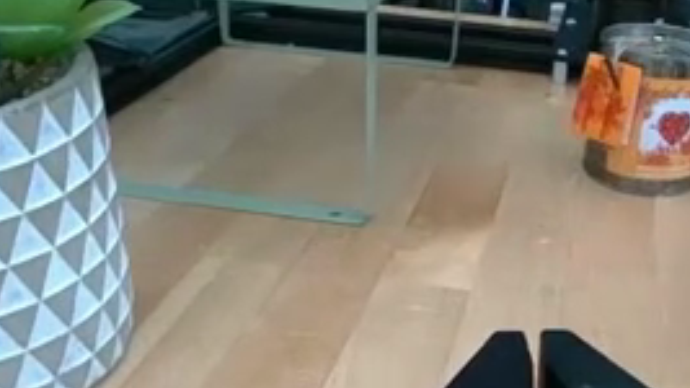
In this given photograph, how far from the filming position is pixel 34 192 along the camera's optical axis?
0.979 ft

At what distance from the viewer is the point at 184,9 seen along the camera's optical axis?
81.1cm

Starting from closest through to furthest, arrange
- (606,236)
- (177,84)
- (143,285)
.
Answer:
1. (143,285)
2. (606,236)
3. (177,84)

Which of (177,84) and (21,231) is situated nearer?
(21,231)

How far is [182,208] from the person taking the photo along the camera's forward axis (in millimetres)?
491

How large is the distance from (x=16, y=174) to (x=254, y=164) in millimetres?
261

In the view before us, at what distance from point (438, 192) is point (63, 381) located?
0.25 metres

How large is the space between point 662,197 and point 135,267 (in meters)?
0.31

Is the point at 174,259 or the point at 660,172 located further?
the point at 660,172

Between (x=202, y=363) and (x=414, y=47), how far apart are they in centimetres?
46.5

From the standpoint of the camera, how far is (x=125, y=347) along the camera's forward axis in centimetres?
36.8

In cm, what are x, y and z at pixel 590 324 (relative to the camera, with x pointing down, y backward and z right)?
(6.1, -37.8, 11.5)

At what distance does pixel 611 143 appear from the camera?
1.641 ft

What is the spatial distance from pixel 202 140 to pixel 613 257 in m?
0.28

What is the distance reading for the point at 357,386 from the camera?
1.124 ft

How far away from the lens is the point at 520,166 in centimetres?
54.1

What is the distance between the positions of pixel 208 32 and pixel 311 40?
0.09m

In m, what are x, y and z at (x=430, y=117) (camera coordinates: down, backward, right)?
(-0.056, -0.618, 0.064)

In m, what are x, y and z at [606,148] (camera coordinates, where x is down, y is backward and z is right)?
(-0.028, -0.506, 0.163)

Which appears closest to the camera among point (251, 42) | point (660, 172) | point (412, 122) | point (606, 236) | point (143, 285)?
point (143, 285)

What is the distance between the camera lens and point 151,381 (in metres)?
0.35

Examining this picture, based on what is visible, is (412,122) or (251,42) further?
(251,42)

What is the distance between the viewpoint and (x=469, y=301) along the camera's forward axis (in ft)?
1.31
